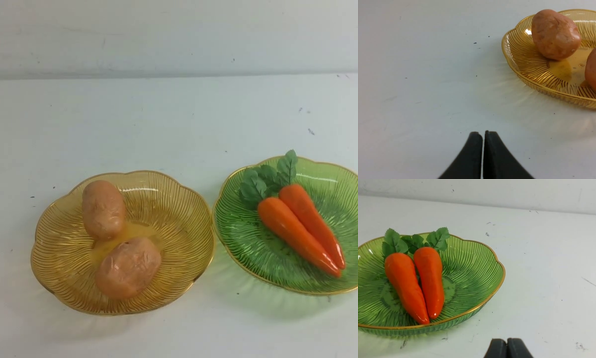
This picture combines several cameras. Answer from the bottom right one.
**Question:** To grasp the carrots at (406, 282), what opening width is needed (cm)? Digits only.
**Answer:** 3.2

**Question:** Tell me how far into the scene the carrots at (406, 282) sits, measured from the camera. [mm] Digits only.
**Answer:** 357

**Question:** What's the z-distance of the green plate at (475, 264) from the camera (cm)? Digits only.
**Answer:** 44.0

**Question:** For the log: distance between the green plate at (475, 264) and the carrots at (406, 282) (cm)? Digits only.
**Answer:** 12.3

